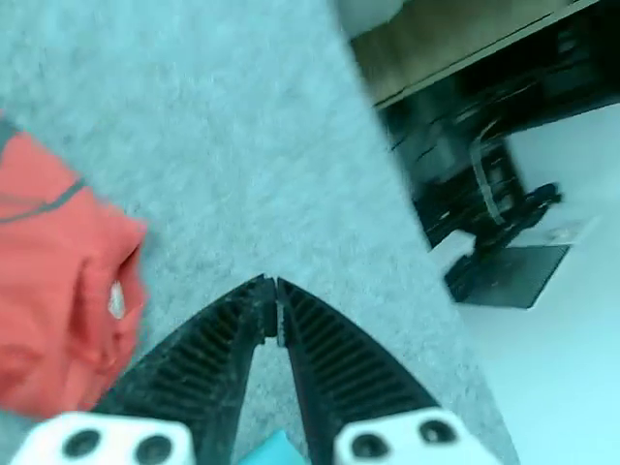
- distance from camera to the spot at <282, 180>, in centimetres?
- 34.9 centimetres
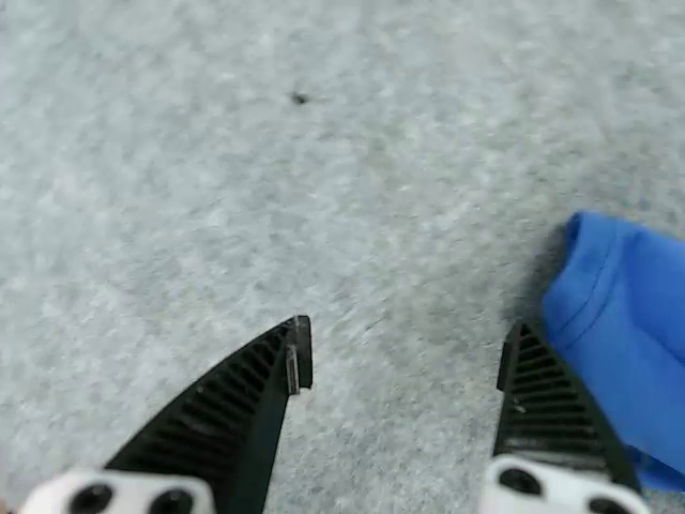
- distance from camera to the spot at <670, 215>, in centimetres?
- 19.4 centimetres
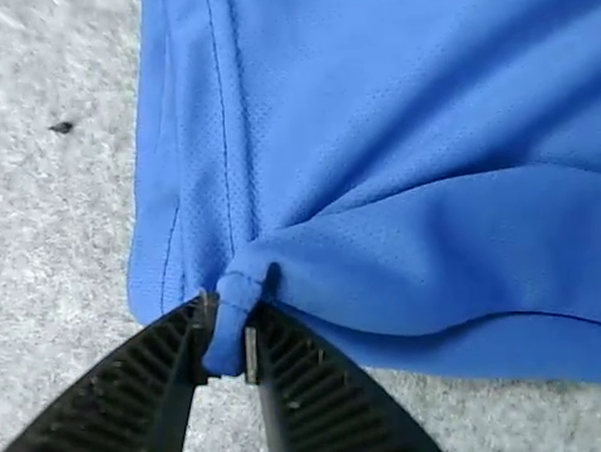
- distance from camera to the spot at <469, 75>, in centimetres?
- 14.0 centimetres
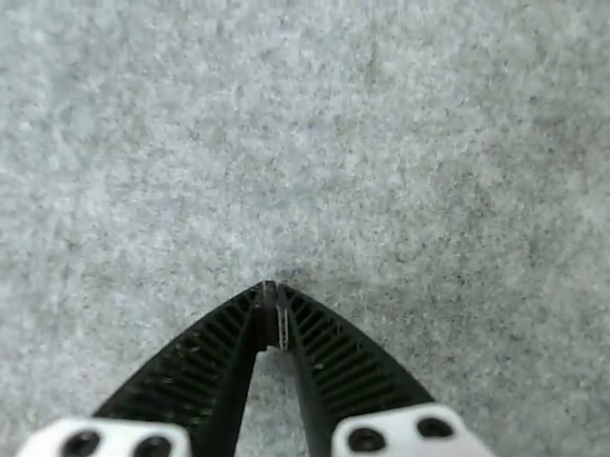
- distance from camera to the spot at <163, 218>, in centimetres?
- 13.2 centimetres
